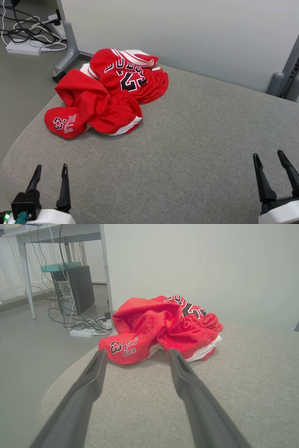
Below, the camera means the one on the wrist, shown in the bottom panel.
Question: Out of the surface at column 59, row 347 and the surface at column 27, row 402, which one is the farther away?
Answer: surface at column 59, row 347

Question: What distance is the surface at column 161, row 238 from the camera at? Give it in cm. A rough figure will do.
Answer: 70

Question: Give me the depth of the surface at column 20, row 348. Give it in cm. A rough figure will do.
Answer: 104

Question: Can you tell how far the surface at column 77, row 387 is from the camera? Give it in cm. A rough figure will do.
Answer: 7

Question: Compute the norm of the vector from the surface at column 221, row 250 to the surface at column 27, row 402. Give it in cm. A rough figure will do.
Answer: 107

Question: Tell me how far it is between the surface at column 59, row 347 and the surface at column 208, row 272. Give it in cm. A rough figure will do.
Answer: 103

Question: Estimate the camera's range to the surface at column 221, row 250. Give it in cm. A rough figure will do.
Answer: 64

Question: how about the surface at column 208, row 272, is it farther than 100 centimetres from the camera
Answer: No

